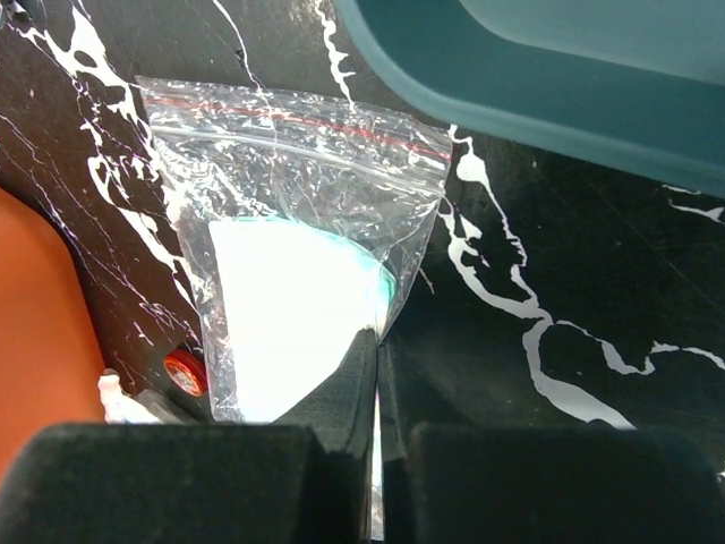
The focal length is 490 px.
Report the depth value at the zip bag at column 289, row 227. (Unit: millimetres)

143 mm

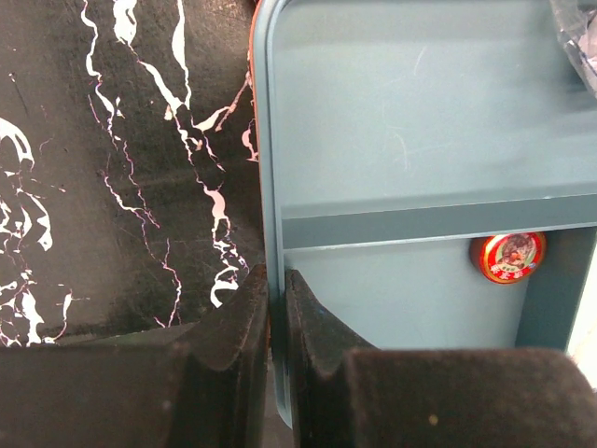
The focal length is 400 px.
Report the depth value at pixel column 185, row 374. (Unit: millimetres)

33 mm

